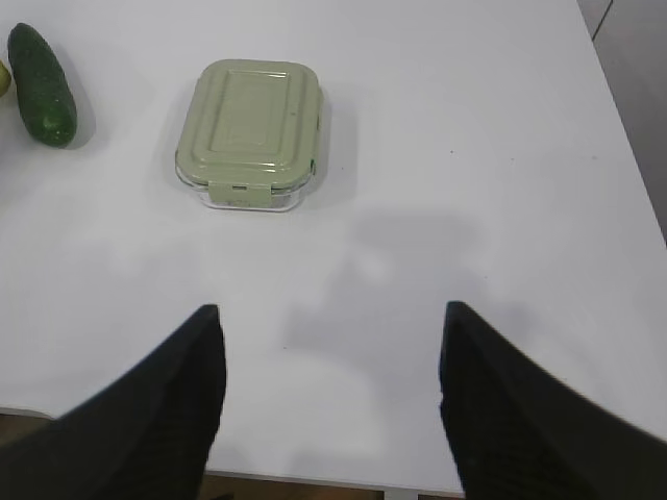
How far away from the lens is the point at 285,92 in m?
0.42

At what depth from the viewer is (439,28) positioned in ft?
1.93

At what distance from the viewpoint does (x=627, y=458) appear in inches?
2.49

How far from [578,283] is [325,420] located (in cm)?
22.1

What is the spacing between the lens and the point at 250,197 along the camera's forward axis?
385mm

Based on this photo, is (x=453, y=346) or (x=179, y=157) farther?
(x=179, y=157)

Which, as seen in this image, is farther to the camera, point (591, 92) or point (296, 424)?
point (591, 92)

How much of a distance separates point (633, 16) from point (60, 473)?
2.677 ft

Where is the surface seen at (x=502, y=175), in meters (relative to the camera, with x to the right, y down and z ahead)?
(0.150, -0.050, 0.460)

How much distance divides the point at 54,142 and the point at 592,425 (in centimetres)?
45.2

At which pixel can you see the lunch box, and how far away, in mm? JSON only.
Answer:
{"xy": [247, 131], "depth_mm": 390}

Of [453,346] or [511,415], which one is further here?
[453,346]

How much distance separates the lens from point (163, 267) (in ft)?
1.27

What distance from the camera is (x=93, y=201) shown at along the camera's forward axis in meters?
0.42

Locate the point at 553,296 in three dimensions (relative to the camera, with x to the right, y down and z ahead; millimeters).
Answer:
(165, 50, 390)

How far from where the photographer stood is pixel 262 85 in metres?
0.42

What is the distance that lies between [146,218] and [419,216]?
22.3 cm

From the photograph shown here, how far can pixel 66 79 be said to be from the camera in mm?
472
